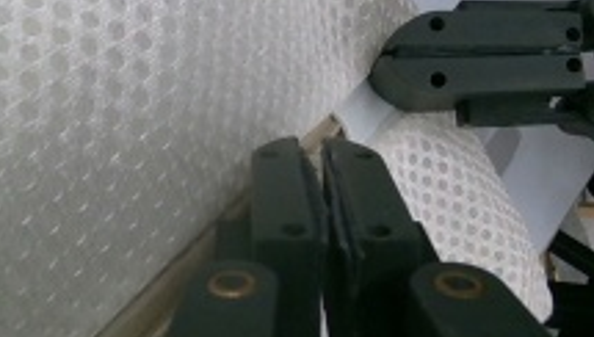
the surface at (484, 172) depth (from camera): 147 mm
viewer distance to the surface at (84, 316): 88 mm
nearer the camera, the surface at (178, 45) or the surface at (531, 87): the surface at (178, 45)
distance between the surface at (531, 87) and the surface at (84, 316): 94 mm
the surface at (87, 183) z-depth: 89 mm
